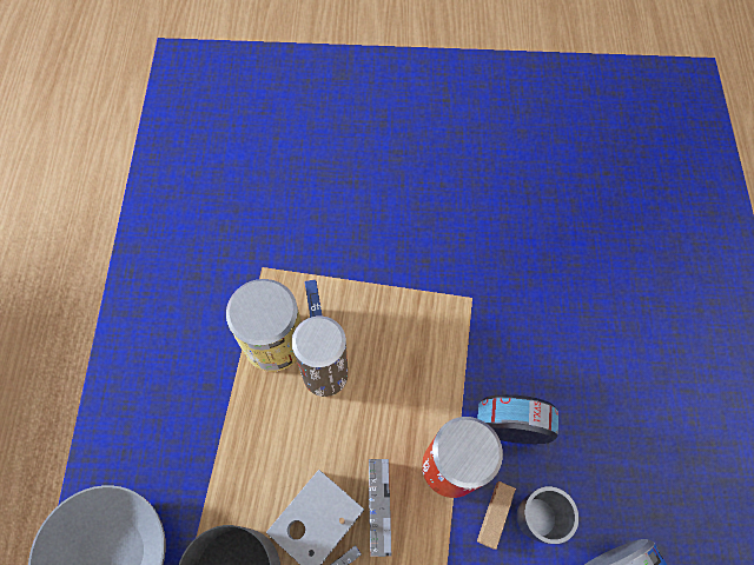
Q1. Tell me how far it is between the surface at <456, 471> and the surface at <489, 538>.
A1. 0.129 m

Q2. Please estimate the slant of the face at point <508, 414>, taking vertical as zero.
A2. 65 deg

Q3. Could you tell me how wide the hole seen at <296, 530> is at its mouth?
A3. 0.019 m

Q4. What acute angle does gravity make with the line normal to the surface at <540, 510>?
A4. 0 deg

